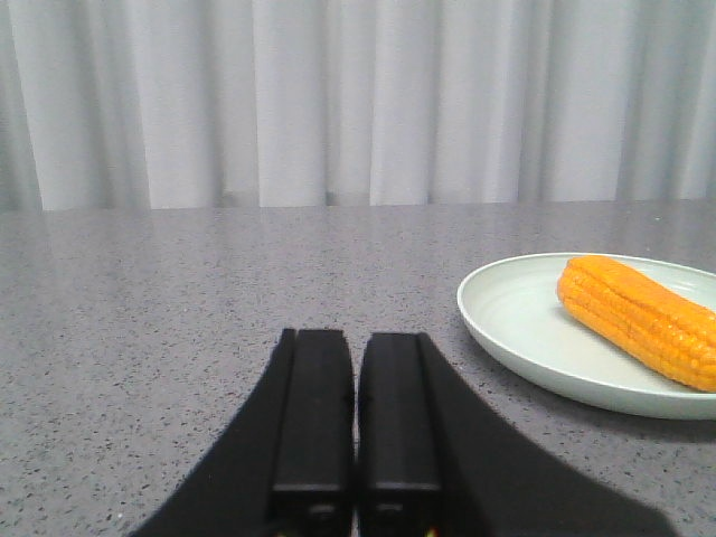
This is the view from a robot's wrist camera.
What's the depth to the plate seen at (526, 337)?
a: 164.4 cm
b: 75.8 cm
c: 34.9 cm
c: 34.9 cm

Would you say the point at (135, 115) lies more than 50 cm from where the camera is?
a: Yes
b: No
a: Yes

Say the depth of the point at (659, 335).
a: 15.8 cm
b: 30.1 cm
b: 30.1 cm

